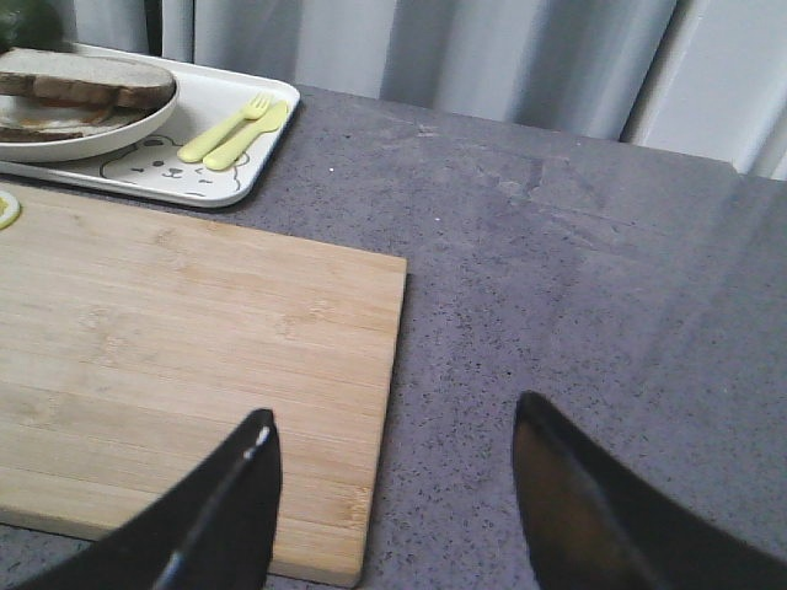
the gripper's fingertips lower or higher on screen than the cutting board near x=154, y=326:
Lower.
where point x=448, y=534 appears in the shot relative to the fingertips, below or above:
Below.
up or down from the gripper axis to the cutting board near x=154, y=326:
Down.
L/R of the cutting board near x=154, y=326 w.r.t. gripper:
Left.
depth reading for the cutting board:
14.3 inches.
